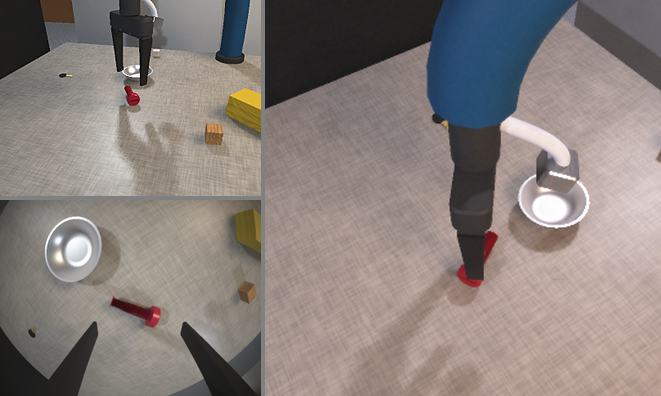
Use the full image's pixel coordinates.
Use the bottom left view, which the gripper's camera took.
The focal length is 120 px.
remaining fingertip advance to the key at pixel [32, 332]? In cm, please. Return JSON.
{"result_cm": 6.3}

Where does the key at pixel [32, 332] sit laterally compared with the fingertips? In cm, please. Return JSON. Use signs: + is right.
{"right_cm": -24.2}

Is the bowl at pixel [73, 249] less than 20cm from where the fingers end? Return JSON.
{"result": true}

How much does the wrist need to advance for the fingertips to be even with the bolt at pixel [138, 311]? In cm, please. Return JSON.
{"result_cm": 4.0}

